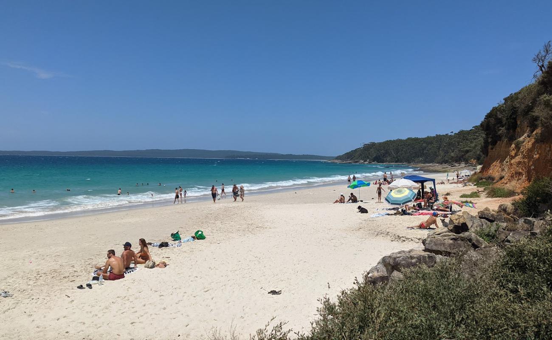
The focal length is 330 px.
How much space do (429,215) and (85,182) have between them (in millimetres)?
39066

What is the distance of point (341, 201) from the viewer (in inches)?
875

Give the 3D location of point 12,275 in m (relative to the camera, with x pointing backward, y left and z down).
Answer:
(-8.65, 6.91, 2.75)

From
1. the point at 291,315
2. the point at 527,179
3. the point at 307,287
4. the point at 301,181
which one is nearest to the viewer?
the point at 291,315

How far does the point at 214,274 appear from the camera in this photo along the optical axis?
27.6ft

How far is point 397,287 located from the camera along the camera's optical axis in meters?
4.25

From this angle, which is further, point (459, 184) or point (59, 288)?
point (459, 184)

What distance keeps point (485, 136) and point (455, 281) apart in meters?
28.6

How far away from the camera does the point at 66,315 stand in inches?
249

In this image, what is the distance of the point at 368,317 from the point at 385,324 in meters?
0.19

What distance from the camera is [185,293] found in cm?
727

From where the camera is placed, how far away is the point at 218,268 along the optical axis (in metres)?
8.85

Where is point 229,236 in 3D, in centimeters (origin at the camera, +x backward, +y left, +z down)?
(-1270, 177, 257)

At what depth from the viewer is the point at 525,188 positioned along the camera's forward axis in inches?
513

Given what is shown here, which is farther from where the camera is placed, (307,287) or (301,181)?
(301,181)

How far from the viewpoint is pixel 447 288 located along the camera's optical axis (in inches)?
157

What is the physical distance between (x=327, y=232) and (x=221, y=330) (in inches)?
310

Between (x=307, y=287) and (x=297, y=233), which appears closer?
(x=307, y=287)

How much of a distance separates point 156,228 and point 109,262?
6.57 metres

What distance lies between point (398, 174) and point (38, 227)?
56517mm

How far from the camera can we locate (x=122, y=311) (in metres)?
6.48

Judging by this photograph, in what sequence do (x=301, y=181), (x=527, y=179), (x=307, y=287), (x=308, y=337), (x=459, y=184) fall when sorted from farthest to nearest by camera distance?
(x=301, y=181) > (x=459, y=184) > (x=527, y=179) > (x=307, y=287) > (x=308, y=337)

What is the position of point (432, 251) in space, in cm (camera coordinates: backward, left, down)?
(-725, -345, 179)
